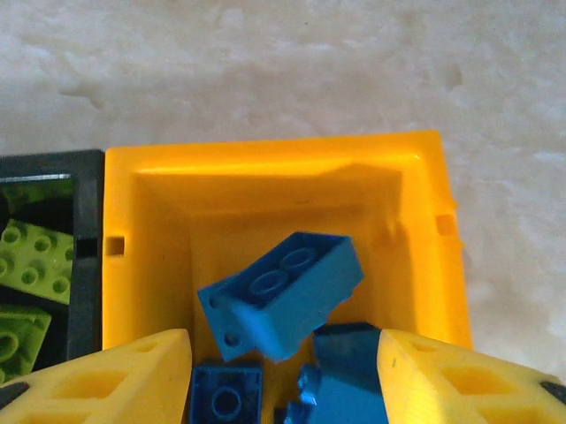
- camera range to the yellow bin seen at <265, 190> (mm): 150
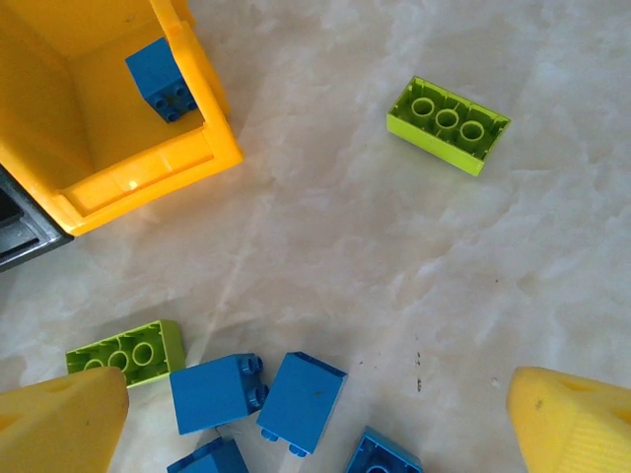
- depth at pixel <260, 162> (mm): 265
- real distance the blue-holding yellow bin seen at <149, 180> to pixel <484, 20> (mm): 248
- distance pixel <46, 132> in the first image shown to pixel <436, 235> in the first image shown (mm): 219
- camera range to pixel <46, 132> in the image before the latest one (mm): 205
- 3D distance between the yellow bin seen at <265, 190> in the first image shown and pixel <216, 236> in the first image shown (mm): 55
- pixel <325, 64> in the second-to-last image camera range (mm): 215
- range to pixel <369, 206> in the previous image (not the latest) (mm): 185
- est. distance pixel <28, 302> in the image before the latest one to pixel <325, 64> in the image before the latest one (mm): 212
